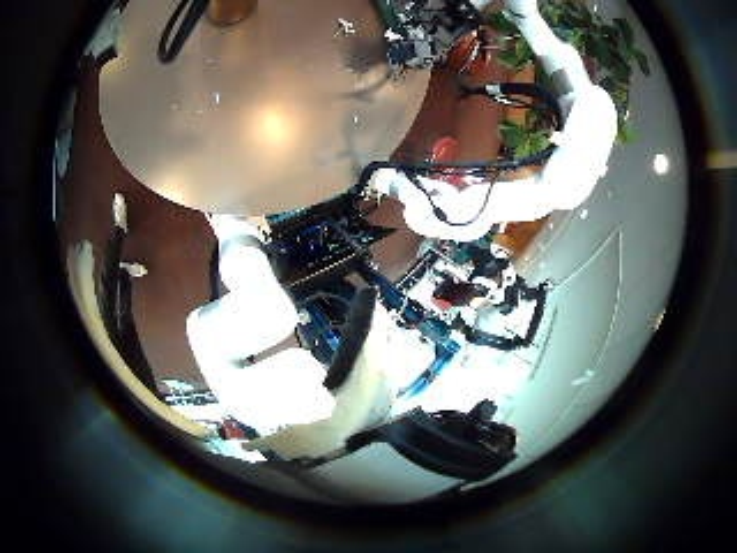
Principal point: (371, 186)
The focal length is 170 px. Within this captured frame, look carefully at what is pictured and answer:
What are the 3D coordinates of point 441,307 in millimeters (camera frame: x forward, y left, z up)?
(2247, -1079, -1866)

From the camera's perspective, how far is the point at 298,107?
315mm

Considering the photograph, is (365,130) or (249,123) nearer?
(249,123)

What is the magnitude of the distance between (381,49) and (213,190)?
0.503m

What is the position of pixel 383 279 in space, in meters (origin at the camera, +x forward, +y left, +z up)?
(0.757, -0.056, -0.434)

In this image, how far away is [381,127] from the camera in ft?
1.580

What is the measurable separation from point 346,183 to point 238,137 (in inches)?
11.23

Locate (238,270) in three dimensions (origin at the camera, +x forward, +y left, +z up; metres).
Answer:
(0.211, 0.206, -0.129)

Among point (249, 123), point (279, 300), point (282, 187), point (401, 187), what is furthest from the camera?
point (401, 187)

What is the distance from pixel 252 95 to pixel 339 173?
26.9 centimetres

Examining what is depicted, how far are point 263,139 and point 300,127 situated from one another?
0.079m

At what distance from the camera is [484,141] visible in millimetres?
3628

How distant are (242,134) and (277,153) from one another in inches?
3.07

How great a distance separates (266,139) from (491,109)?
14.936 feet

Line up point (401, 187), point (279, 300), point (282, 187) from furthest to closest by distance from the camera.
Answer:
point (401, 187) → point (282, 187) → point (279, 300)

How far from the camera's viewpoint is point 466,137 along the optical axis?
2.733m

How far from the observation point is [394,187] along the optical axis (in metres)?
0.519

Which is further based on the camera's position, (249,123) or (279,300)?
(249,123)

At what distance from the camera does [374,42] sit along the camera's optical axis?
35.8 cm

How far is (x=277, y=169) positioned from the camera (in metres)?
0.333

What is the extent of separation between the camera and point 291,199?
14.90 inches

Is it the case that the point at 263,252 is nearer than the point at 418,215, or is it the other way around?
the point at 263,252

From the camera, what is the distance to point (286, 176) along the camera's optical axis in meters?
0.353
